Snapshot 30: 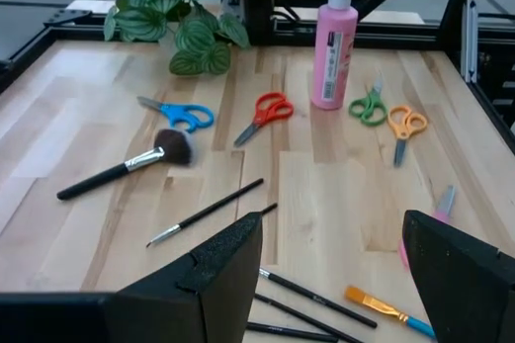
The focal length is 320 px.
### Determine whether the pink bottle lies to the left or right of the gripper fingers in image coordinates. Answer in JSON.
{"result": "right"}

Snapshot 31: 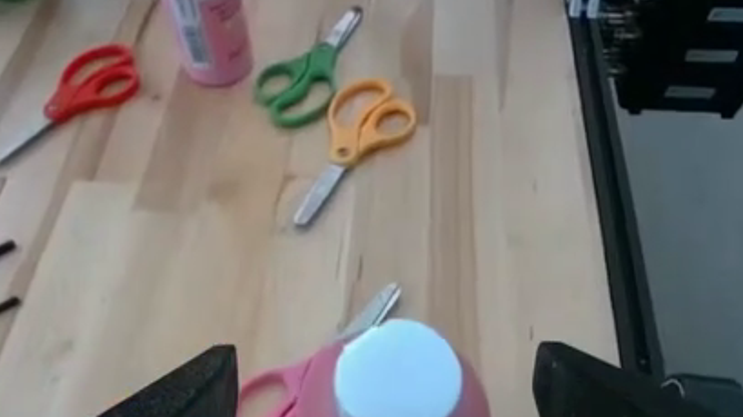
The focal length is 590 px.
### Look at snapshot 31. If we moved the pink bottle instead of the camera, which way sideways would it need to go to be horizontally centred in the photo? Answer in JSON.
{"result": "right"}

